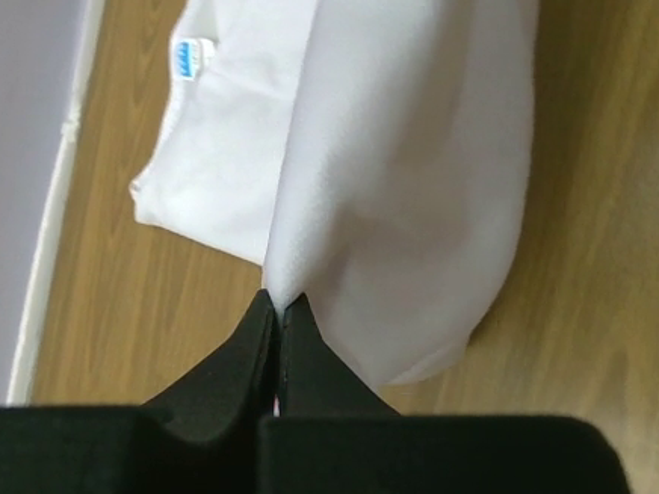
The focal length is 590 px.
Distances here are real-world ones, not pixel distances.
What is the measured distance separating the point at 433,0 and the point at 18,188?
41.2cm

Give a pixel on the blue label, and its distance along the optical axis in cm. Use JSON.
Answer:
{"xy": [186, 56], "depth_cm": 35.5}

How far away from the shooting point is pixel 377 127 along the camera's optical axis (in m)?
0.135

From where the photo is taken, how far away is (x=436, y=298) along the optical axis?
0.633ft

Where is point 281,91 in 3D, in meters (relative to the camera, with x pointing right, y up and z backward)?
(-0.025, 0.081, -0.304)

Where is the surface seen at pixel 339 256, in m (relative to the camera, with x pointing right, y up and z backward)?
(0.002, -0.002, -0.146)

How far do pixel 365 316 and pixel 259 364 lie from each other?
0.073 m

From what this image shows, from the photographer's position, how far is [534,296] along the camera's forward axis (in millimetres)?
244

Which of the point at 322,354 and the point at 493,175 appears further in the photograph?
the point at 493,175

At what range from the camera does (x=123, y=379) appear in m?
0.392

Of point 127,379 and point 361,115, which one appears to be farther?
point 127,379

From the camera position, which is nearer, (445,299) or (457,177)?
(457,177)

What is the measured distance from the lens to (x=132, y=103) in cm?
40.2

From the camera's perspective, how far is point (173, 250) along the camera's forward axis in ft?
1.215

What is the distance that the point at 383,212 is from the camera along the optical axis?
0.152 metres

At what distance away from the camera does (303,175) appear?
5.33 inches

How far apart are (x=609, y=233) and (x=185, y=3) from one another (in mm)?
292

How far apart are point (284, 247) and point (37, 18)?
395mm
